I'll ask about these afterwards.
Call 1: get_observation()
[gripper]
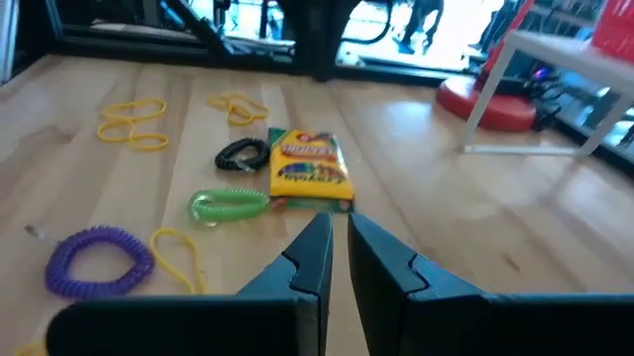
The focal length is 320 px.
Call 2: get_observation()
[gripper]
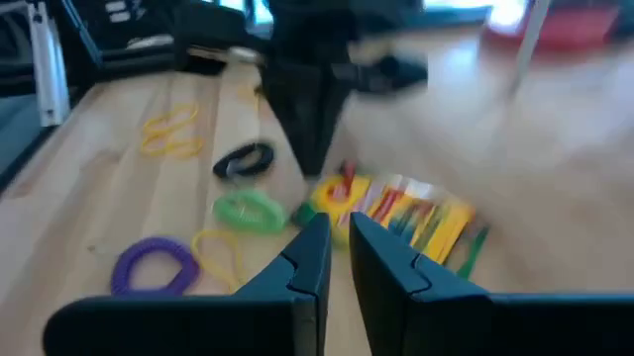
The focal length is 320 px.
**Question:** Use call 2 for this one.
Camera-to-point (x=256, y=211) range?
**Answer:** 23.8 cm or so.

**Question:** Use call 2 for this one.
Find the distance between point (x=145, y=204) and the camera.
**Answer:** Its depth is about 25.8 cm.

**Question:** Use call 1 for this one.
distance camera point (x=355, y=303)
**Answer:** Looks like 19.9 cm.

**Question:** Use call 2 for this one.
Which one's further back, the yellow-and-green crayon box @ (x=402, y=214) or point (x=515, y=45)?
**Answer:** Looks like point (x=515, y=45).

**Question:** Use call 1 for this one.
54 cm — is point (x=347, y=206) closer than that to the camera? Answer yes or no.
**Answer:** yes

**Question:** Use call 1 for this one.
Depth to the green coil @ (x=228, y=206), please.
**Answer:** Looks like 24.3 cm.

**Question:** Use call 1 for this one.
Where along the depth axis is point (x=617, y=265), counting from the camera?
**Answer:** Roughly 26.9 cm from the viewpoint.

